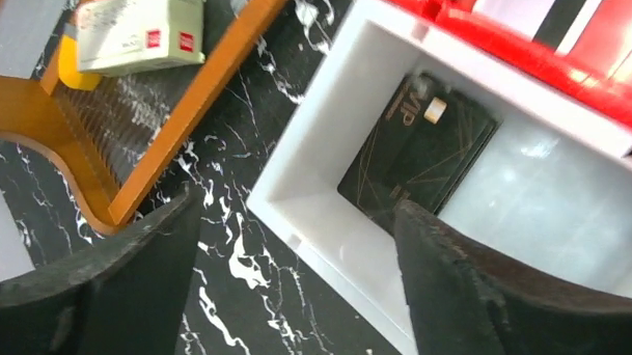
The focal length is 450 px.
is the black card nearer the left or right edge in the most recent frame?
Right
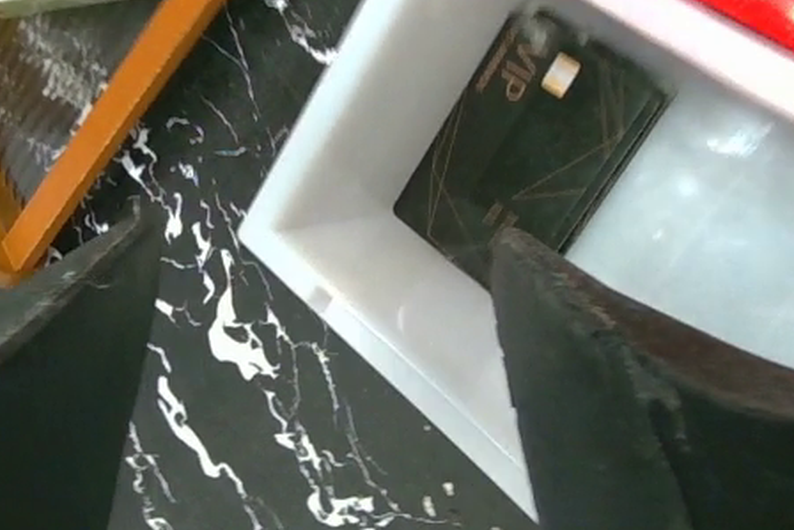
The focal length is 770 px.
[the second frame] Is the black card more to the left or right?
Right
